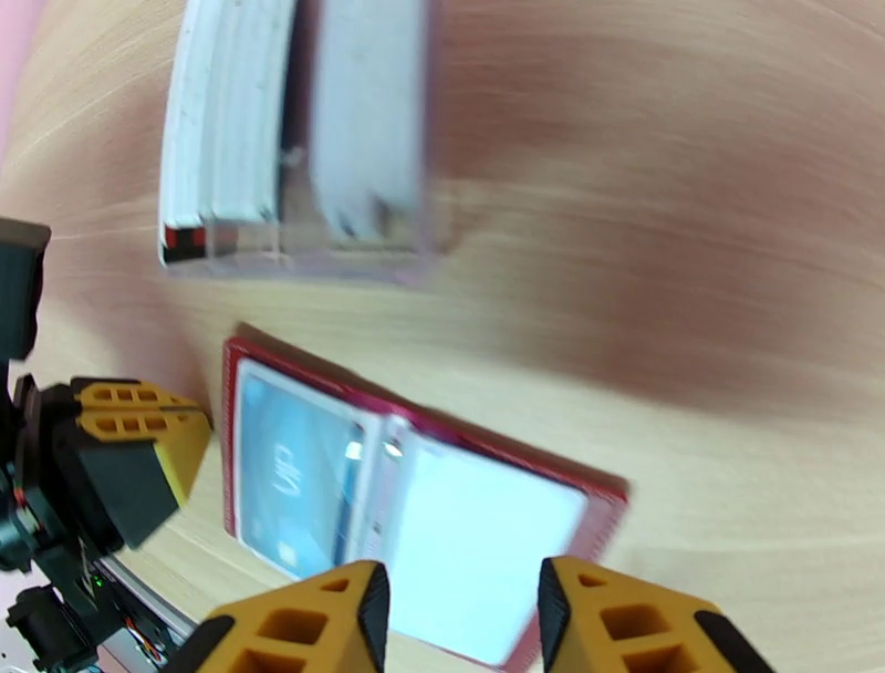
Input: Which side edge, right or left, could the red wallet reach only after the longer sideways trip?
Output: Left
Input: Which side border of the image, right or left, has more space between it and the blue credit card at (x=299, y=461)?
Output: Right
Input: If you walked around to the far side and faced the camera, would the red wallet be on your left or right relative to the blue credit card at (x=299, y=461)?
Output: Left
